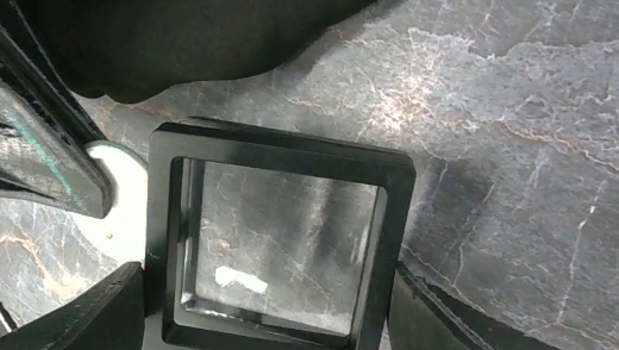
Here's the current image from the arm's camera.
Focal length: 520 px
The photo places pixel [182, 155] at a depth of 132 mm.
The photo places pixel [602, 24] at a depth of 144 mm.
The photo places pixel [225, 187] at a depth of 205 mm.
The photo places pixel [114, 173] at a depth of 160 mm.
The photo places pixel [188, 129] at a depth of 135 mm.
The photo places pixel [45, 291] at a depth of 264 mm.
